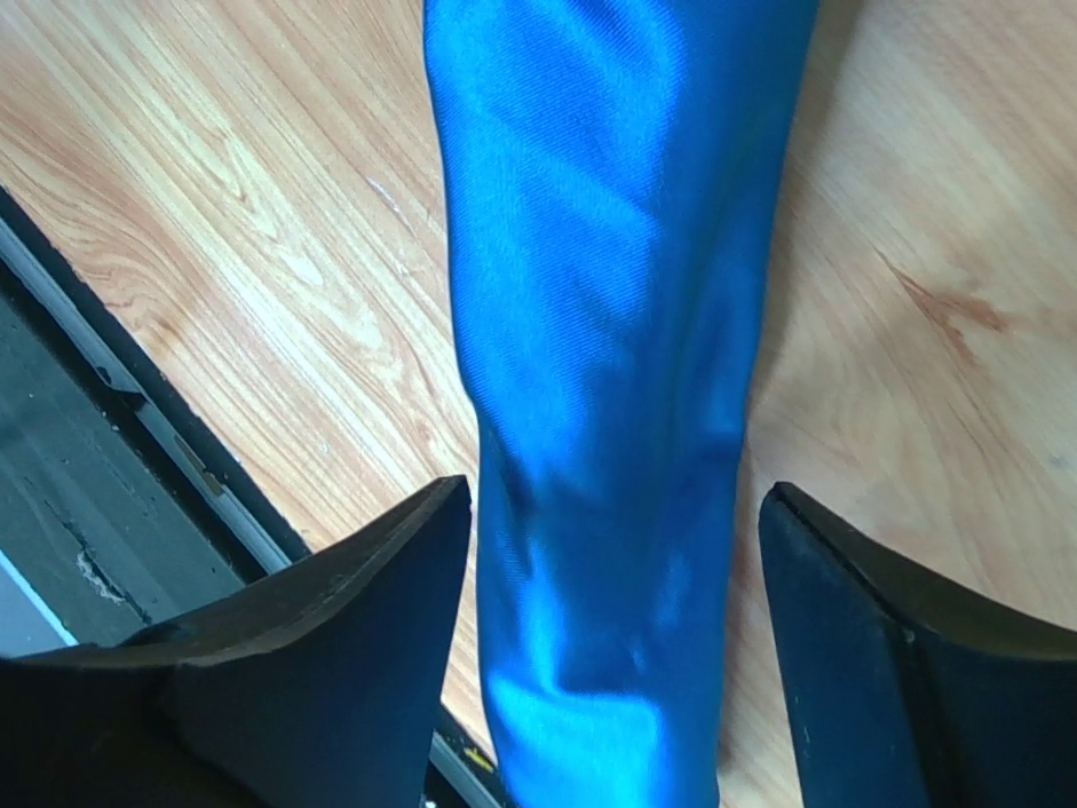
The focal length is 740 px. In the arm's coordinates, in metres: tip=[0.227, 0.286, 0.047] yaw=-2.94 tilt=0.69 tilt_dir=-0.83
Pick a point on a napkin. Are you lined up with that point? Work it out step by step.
Napkin: at (614, 343)
Going straight down, the gripper lands at: (610, 494)
Error right in the picture: about 0.005 m
Error up in the picture: about 0.033 m
Picture right, in the arm's axes = (cos(yaw), sin(yaw)) = (cos(-2.94), sin(-2.94)) = (-0.980, -0.200)
Picture up, in the arm's axes = (-sin(yaw), cos(yaw)) = (0.200, -0.980)
Move = error right * picture right + error up * picture up = 0.005 * (-0.980, -0.200) + 0.033 * (0.200, -0.980) = (0.002, -0.033) m
New position = tip + move = (0.227, 0.286) + (0.002, -0.033) = (0.229, 0.253) m
Distance to move = sqrt(0.002^2 + (-0.033)^2) = 0.033 m
Lined up (within 0.02 m)? 0.033 >= 0.02, so no
